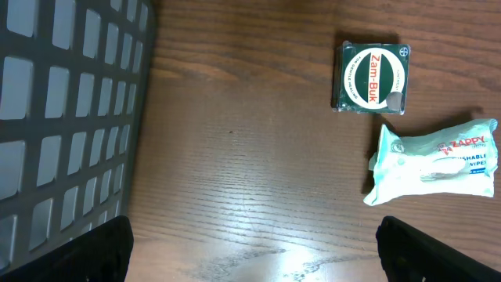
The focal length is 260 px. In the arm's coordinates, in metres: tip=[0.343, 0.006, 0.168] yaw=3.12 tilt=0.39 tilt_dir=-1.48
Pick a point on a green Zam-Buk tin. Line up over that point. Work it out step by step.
Green Zam-Buk tin: pixel (371, 70)
Spot straight below the gripper: (259, 161)
Error right in the image ≈ 0.103 m
Error up in the image ≈ 0.091 m
Image right, in the arm's axes = (cos(yaw), sin(yaw)) = (cos(3.12), sin(3.12)) = (-1.000, 0.022)
Image up, in the arm's axes = (-sin(yaw), cos(yaw)) = (-0.022, -1.000)
Move = error right * image right + error up * image up = 0.103 * (-1.000, 0.022) + 0.091 * (-0.022, -1.000) = (-0.105, -0.089) m
Goal = tip + move = (0.343, 0.006) + (-0.105, -0.089) = (0.238, -0.083) m
Distance to move = sqrt((-0.105)^2 + (-0.089)^2) = 0.138 m
Already lined up (within 0.02 m)? 0.138 >= 0.02, so no
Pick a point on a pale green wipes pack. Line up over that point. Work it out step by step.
Pale green wipes pack: pixel (442, 161)
Spot straight below the gripper: (259, 161)
Error right in the image ≈ 0.166 m
Error up in the image ≈ 0.009 m
Image right, in the arm's axes = (cos(yaw), sin(yaw)) = (cos(3.12), sin(3.12)) = (-1.000, 0.022)
Image up, in the arm's axes = (-sin(yaw), cos(yaw)) = (-0.022, -1.000)
Move = error right * image right + error up * image up = 0.166 * (-1.000, 0.022) + 0.009 * (-0.022, -1.000) = (-0.166, -0.005) m
Goal = tip + move = (0.343, 0.006) + (-0.166, -0.005) = (0.177, 0.001) m
Distance to move = sqrt((-0.166)^2 + (-0.005)^2) = 0.166 m
Already lined up (within 0.02 m)? 0.166 >= 0.02, so no
